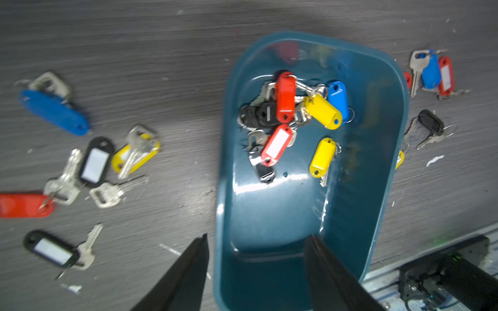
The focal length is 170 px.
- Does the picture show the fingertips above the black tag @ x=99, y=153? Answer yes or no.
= No
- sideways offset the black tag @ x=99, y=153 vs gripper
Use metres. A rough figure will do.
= 0.14 to the left
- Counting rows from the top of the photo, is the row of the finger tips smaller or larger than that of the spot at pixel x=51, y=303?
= Smaller
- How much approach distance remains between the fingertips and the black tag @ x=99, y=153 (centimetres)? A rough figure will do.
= 8
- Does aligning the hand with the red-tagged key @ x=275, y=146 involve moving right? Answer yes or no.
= Yes
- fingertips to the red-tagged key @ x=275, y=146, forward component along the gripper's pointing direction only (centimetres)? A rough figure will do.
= 11
